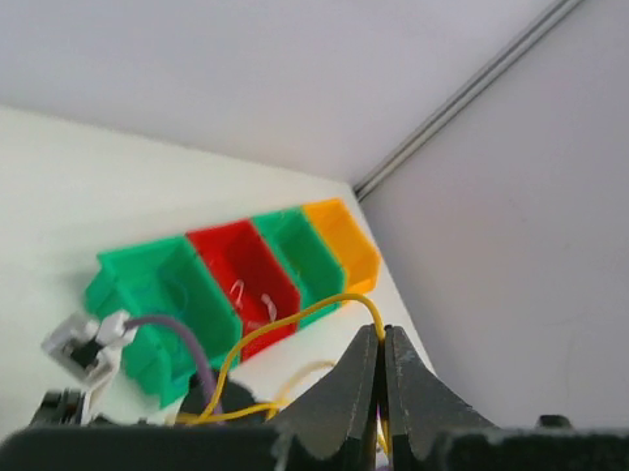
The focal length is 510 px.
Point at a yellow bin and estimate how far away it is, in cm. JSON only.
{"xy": [329, 215], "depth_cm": 95.4}
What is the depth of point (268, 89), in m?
0.82
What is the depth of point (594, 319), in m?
0.88
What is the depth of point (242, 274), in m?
0.77
